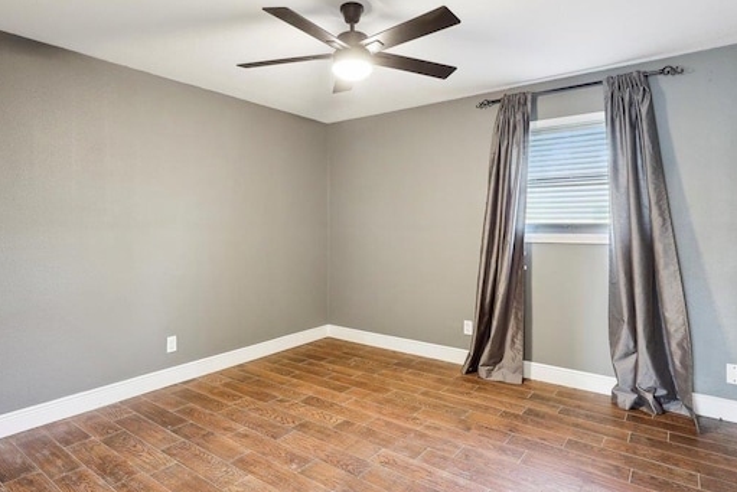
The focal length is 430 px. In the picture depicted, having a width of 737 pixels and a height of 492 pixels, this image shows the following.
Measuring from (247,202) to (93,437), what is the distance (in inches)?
86.3

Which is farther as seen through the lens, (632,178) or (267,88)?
(267,88)

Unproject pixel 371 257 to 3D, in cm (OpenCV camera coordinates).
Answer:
(3, 12, 458)

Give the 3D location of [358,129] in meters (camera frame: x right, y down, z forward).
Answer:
(-0.12, -1.28, 4.62)

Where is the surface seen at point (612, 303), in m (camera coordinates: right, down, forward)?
(1.75, 0.41, 3.12)

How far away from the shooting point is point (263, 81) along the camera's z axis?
11.2 feet

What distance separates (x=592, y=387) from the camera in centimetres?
332

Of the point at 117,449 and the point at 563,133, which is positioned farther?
the point at 563,133

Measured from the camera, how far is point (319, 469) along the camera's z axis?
227 cm

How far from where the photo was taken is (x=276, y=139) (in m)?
4.26

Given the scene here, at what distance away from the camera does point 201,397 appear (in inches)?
126

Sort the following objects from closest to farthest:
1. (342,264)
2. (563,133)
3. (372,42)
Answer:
(372,42), (563,133), (342,264)

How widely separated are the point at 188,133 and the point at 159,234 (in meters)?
0.88

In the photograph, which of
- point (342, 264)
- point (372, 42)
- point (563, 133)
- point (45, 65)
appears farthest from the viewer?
point (342, 264)

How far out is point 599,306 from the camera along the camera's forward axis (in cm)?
328

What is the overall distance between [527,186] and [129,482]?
10.9ft

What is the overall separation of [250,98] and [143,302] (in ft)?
6.59

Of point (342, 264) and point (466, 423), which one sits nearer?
point (466, 423)

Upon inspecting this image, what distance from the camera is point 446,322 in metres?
4.07

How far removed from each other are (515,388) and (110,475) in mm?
2751

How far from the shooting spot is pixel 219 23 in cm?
244

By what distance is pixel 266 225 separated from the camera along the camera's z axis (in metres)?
4.20

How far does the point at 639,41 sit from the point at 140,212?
3.67 meters
